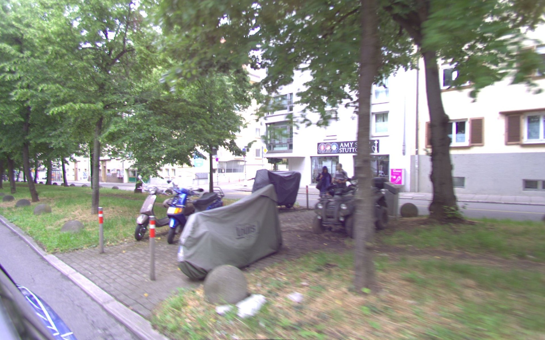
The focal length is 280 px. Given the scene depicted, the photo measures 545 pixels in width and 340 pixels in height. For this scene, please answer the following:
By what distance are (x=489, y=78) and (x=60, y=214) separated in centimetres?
1069

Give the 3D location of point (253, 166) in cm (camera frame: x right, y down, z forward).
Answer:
(-184, -28, 3614)

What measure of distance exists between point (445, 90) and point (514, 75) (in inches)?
175

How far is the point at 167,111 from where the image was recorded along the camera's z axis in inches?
374

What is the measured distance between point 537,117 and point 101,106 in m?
18.0

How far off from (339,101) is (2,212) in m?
12.7

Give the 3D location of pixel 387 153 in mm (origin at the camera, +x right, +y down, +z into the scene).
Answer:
(7266, -920, 17331)

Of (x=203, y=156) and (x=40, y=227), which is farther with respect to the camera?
(x=203, y=156)

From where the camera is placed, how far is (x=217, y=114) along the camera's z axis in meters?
12.5

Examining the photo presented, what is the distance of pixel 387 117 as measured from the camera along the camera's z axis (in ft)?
58.7

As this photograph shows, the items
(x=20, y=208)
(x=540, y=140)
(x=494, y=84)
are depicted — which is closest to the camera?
(x=494, y=84)

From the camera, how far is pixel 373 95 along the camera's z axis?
3.10 meters

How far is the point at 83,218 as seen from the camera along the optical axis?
26.6 feet

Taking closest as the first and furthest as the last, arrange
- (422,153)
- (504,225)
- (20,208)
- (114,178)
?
1. (504,225)
2. (20,208)
3. (422,153)
4. (114,178)

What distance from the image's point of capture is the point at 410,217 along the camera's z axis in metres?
7.42

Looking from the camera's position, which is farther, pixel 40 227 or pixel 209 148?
pixel 209 148

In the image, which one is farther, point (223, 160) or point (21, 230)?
point (223, 160)

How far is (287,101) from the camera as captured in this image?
353cm

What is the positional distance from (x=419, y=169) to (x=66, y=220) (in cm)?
1654

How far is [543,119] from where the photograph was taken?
42.2 ft

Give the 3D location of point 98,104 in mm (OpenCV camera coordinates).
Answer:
(-4643, -1723, 7743)

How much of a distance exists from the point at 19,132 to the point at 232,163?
83.9 feet

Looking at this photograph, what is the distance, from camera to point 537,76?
280cm
